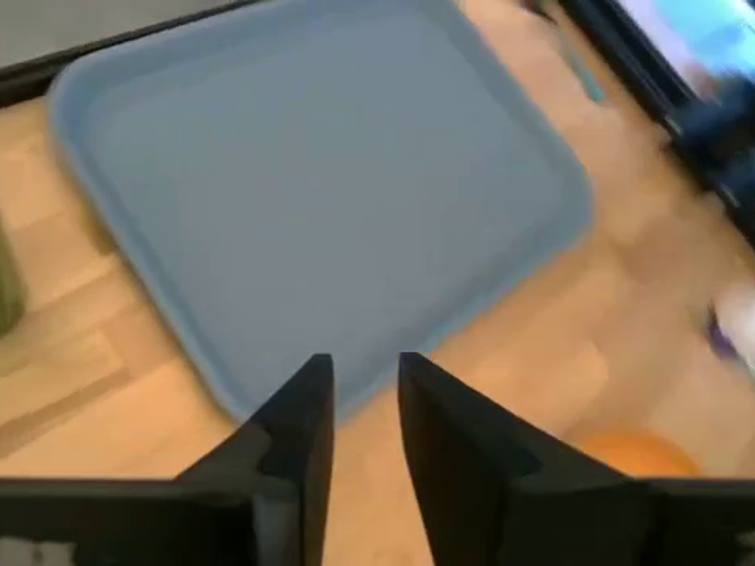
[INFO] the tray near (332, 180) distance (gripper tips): 0.374 m
